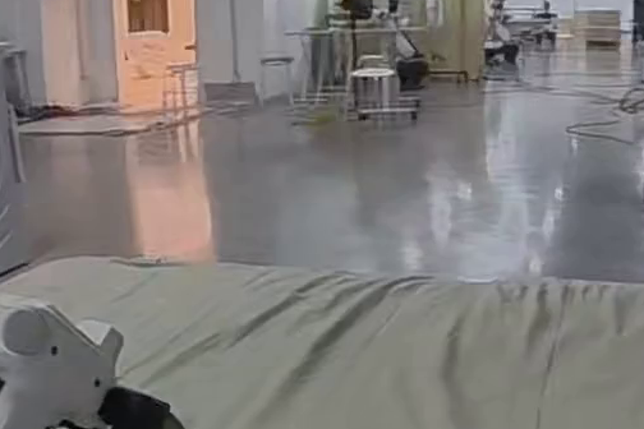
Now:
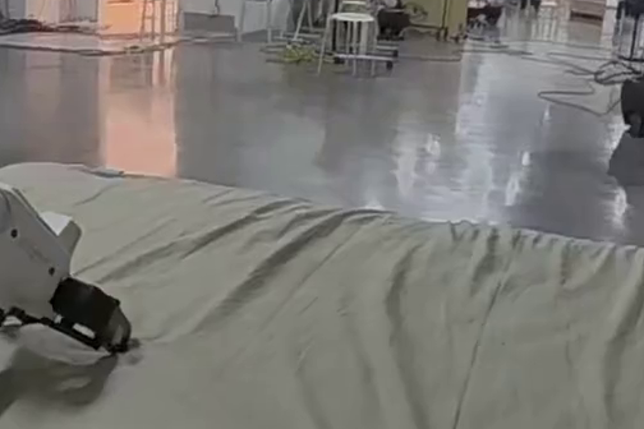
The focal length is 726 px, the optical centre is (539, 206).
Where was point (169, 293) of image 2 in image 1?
[219, 387]
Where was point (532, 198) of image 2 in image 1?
[570, 234]
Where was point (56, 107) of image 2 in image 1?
[87, 191]
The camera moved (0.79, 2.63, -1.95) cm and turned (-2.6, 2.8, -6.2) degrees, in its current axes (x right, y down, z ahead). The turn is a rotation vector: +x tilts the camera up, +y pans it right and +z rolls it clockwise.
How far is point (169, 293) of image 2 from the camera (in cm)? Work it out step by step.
Same point in image 1: (219, 387)
Lens distortion: too large to triangulate
Depth by eye ≈ 70.8 cm
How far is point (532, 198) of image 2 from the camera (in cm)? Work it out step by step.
Same point in image 1: (570, 234)
Lens distortion: small
Corrected for the turn = (570, 234) rotated by (2.6, -2.8, 6.2) degrees = (533, 202)
Parallax in y = 202 - 198 = 4 px, too small to triangulate
Depth by eye ≈ 307.8 cm
